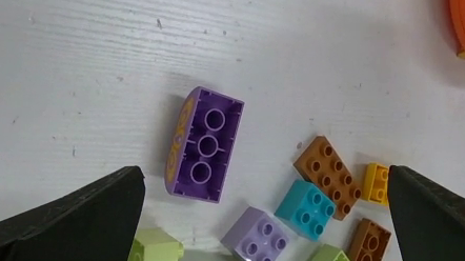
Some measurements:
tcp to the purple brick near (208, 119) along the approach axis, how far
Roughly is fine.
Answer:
0.08 metres
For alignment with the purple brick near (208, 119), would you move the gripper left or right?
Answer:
left
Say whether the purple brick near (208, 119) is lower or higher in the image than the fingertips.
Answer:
higher
